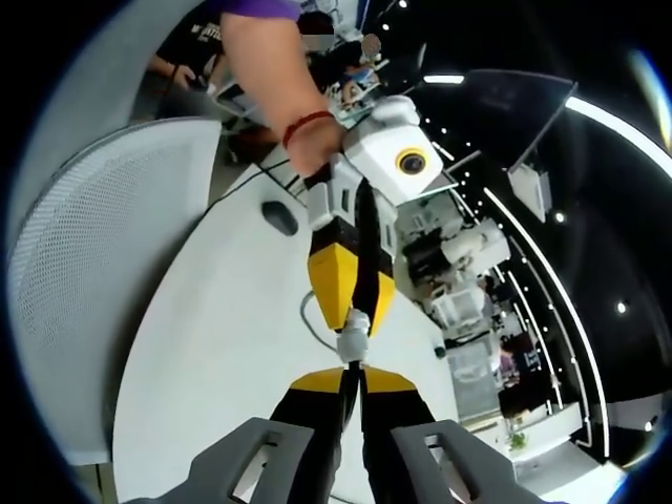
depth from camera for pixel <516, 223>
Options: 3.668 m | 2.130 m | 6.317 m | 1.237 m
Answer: 3.668 m
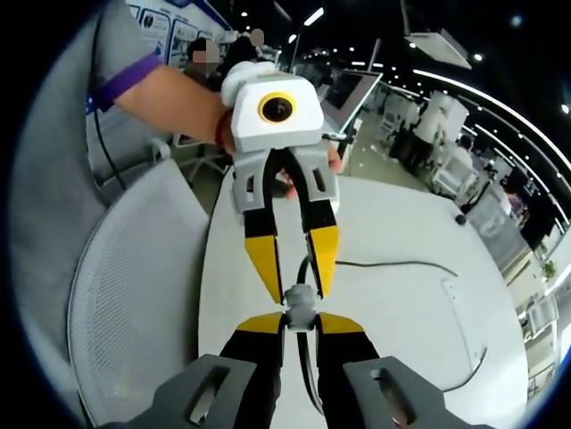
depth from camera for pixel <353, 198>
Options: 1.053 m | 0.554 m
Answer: 0.554 m
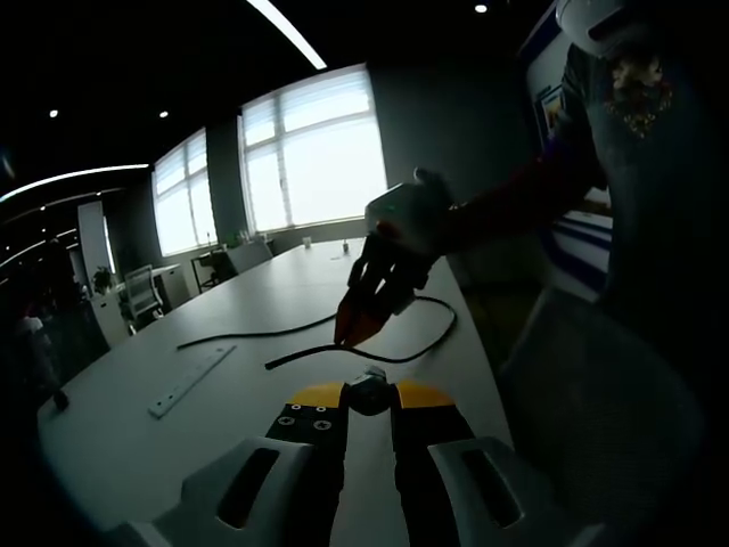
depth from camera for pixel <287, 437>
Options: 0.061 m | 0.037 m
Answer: 0.061 m
